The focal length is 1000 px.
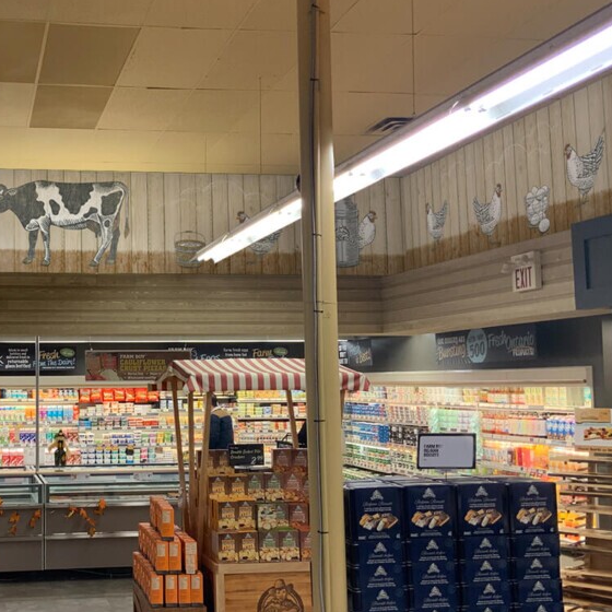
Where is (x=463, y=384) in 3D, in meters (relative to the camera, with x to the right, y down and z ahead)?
(1.73, 0.85, 10.94)

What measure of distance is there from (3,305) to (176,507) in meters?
2.90

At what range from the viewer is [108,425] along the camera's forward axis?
44.3 feet

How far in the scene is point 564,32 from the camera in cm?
356

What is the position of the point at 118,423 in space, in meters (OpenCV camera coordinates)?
(-2.54, 1.59, 13.52)

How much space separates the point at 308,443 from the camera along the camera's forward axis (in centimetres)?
444

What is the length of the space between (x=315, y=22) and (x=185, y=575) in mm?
4257

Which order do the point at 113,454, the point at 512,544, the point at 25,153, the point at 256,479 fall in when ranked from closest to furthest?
1. the point at 512,544
2. the point at 256,479
3. the point at 25,153
4. the point at 113,454

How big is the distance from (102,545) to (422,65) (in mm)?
5983

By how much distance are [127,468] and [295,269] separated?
9.90 feet

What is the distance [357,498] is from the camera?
4.09 metres

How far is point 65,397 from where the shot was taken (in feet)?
43.6

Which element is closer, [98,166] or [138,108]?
[138,108]

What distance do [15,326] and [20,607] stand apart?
3102 millimetres

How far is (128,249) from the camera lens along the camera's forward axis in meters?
10.7

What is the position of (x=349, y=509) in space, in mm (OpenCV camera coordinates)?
(179, 845, 4139)

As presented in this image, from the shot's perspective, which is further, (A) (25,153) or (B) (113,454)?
(B) (113,454)

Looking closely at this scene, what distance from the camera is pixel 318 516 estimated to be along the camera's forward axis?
13.8 feet

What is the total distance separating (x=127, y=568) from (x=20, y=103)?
16.9 feet

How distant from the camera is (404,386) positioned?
41.9ft

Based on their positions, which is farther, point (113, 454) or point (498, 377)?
point (113, 454)

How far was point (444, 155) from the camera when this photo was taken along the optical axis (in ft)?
34.3

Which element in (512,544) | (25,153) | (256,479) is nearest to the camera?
(512,544)
